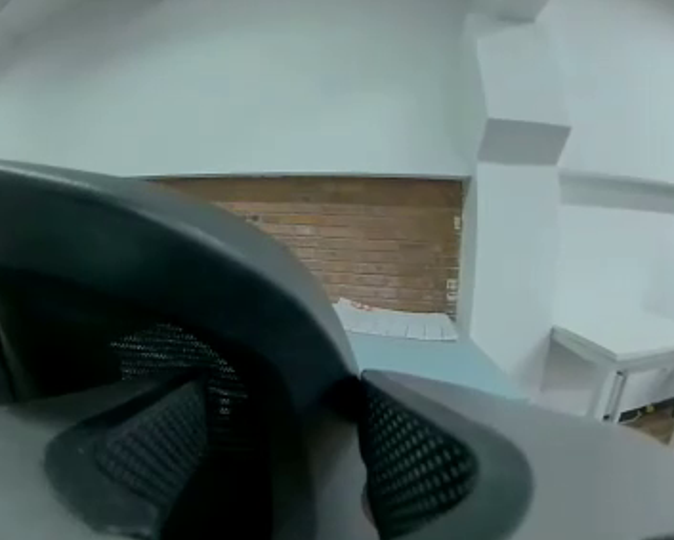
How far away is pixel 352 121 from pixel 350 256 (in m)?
0.642

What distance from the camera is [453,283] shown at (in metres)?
1.377

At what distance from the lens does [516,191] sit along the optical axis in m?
1.128

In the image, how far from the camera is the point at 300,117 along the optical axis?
1.205 meters

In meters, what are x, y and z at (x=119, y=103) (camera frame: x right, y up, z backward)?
(-1.291, 0.969, -1.229)

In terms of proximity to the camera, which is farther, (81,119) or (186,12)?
(81,119)

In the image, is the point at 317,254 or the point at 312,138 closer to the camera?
the point at 312,138

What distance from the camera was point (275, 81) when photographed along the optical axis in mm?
1179

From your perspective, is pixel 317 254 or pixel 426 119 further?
pixel 317 254

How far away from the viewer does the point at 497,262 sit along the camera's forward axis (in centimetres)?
116.6

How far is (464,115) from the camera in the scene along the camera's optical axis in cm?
114.6

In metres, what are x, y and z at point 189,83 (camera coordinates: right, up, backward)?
(-0.770, 0.991, -1.196)

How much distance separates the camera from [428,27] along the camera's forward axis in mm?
1098

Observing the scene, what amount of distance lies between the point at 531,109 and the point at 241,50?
4.555 feet

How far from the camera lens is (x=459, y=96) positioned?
1149 mm

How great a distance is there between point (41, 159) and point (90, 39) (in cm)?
97.2

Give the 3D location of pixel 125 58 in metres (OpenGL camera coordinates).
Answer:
(-1.296, 1.295, -1.178)

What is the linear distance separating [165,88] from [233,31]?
505mm

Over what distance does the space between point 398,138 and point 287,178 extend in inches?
22.49

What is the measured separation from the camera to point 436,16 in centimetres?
108.4

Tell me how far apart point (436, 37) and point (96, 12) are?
7.752 feet
